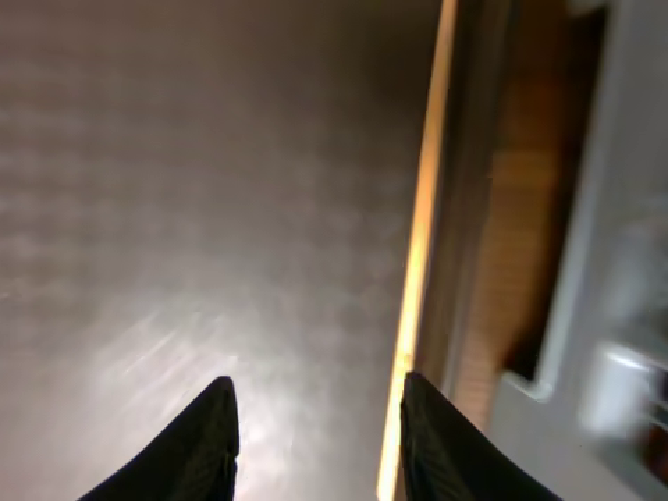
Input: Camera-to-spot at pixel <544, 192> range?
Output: 19.0cm
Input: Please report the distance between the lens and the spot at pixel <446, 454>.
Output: 6.6cm
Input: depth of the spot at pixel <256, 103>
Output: 17.7cm
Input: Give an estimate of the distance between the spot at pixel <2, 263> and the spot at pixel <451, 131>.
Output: 19.3cm
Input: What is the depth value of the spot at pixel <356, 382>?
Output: 19.8cm
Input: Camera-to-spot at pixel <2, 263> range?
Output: 18.0cm
